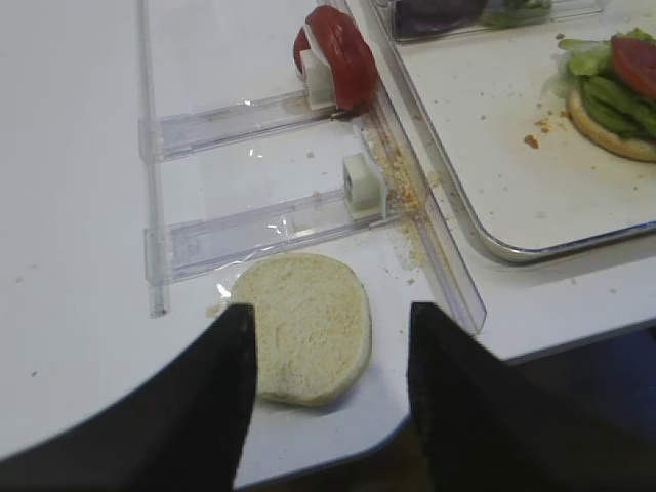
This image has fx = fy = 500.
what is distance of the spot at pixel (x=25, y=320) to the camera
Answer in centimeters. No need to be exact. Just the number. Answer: 31
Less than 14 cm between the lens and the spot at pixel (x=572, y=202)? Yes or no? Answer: No.
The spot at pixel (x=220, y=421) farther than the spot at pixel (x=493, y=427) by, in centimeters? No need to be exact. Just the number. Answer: 2
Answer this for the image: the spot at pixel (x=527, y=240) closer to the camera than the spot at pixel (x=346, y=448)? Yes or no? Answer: No.
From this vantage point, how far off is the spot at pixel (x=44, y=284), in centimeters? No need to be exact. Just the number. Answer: 32
